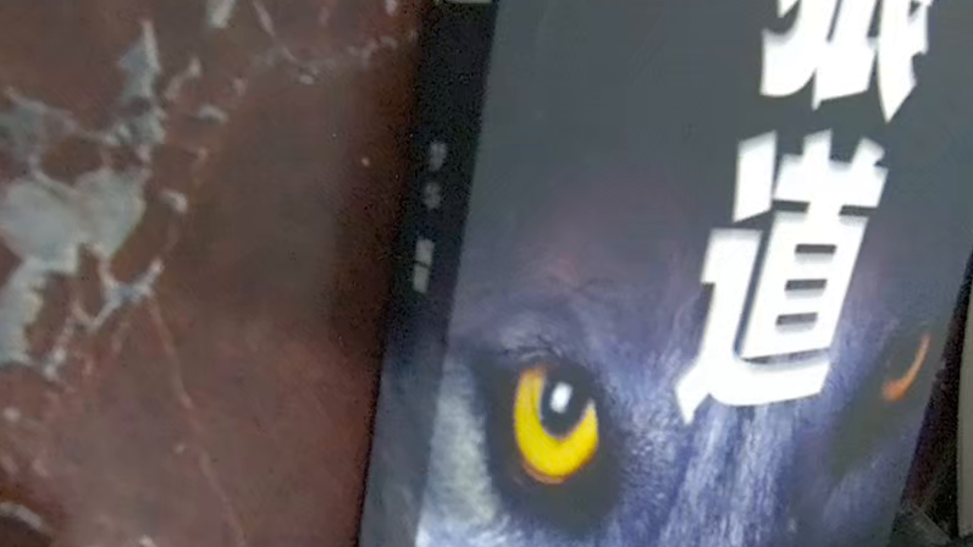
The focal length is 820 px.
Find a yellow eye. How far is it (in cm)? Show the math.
Pixel: (552, 398)
Opposite edges: (556, 371), (556, 484)
Span in pixels = 484 - 371 = 113 px
Physical span ≈ 1.6 cm
Depth = focal length × physical span / span in pixels = 820 × 1.6 / 113 = 11.6 cm
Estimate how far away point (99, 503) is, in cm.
9.1
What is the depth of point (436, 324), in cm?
9.8
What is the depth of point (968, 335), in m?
0.23
